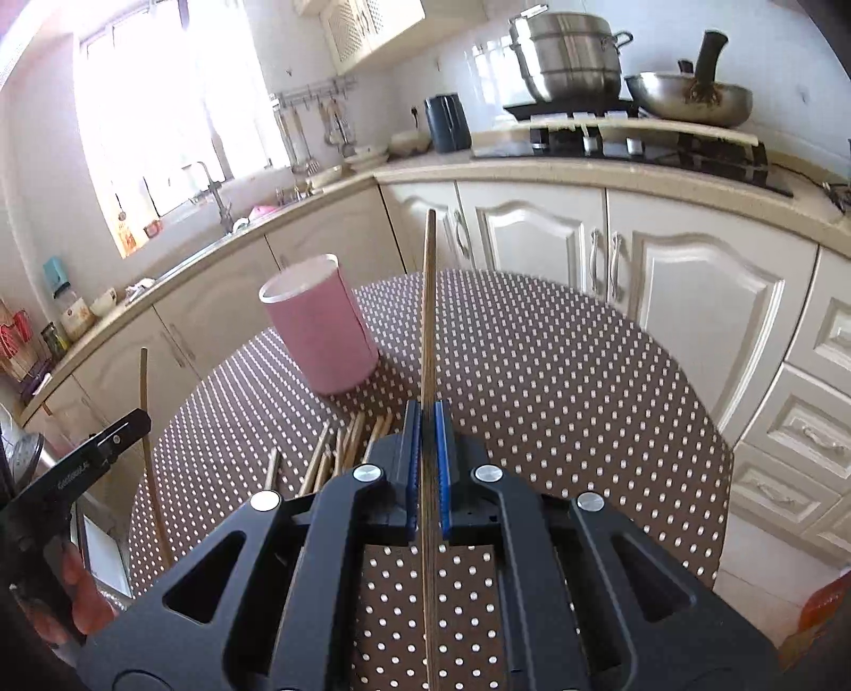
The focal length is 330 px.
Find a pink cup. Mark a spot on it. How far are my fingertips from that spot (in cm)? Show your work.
Where the fingertips would meet: at (431, 417), depth: about 12.9 cm
Pink cup: at (317, 318), depth: about 26.7 cm
Ahead = object depth - fingertip depth = 26.7 - 12.9 = 13.8 cm
Right of the fingertips: about -9.4 cm
Down from the fingertips: about -4.4 cm
Total distance = sqrt(ahead^2 + right^2 + down^2) = sqrt(13.8^2 + (-9.4)^2 + (-4.4)^2) = 17.3 cm
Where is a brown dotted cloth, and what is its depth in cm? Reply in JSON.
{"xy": [572, 399], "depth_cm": 23.4}
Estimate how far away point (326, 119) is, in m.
1.373
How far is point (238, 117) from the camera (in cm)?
118.5
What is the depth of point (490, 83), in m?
1.100
